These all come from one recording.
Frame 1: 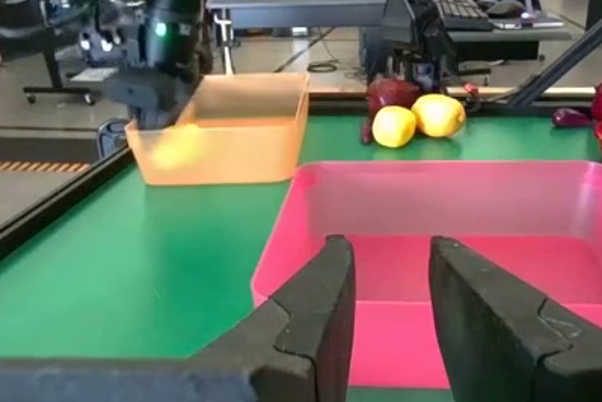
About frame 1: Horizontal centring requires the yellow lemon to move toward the left.
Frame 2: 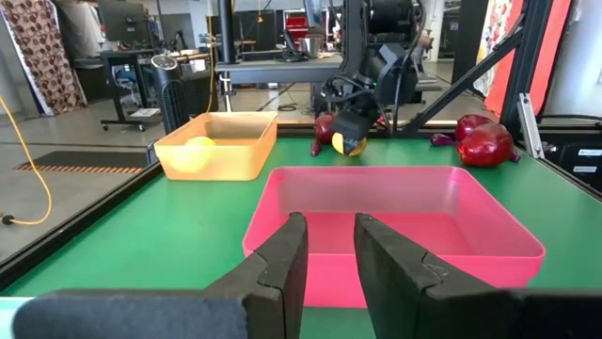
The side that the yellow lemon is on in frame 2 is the left.
